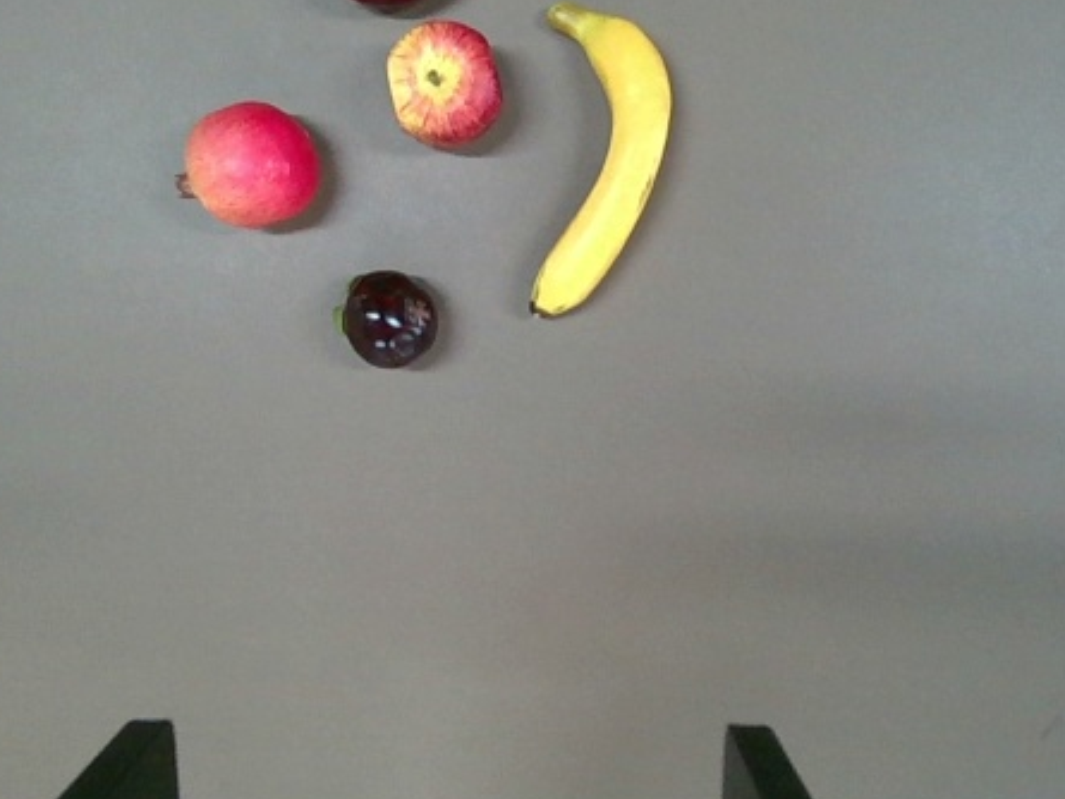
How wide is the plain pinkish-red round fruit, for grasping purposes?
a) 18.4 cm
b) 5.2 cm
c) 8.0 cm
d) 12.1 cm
c)

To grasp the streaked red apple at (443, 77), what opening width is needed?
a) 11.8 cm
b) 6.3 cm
b)

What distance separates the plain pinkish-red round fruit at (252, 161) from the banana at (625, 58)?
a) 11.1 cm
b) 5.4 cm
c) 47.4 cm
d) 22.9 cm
d)

